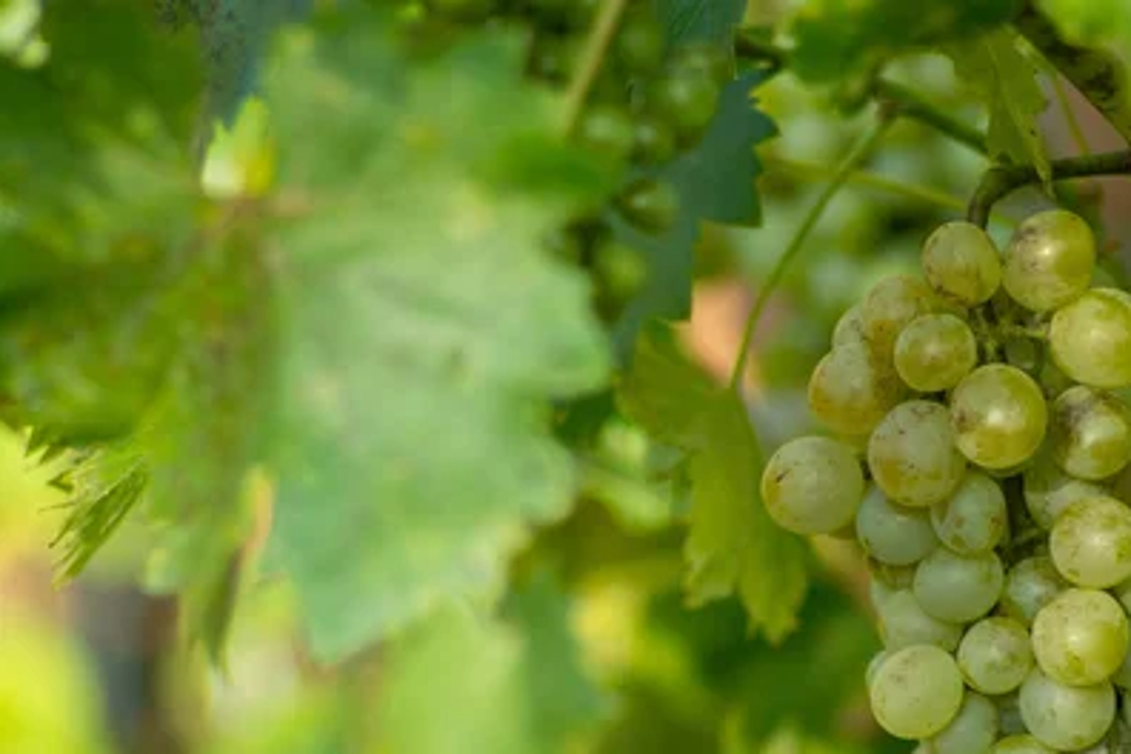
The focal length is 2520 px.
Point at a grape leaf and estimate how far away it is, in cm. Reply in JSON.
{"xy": [412, 335], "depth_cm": 35.6}
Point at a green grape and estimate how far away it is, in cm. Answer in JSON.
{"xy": [1103, 338], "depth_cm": 40.1}
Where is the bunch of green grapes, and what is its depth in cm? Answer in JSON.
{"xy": [1015, 572], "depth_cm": 42.4}
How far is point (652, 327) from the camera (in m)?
0.47
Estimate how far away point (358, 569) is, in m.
0.35
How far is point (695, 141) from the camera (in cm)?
48.5
